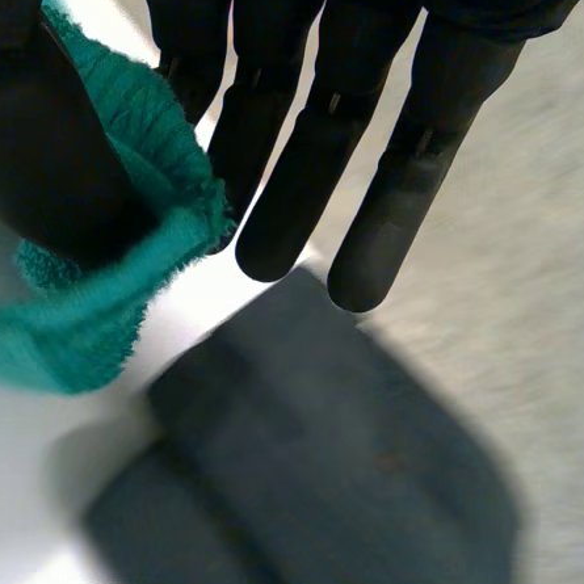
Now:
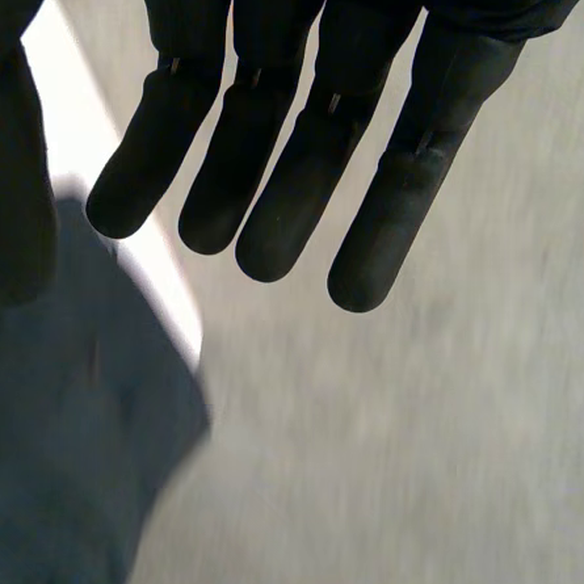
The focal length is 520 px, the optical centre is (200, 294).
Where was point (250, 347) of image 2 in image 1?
[486, 397]
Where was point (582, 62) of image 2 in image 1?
out of view
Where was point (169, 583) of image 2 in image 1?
out of view
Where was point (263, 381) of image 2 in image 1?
[513, 435]
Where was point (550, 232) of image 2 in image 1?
out of view
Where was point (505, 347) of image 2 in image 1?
out of view
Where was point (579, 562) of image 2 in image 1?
out of view
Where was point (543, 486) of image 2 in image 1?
out of view
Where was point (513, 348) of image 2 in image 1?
out of view
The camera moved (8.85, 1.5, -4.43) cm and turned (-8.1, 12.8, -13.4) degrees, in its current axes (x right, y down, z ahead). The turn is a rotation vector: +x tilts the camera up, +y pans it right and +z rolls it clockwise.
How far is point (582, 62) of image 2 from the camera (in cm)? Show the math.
In image 1: out of view, so can't triangulate
Estimated depth: about 47.7 cm
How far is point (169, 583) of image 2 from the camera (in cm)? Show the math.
In image 1: out of view, so can't triangulate
Estimated depth: about 82.7 cm
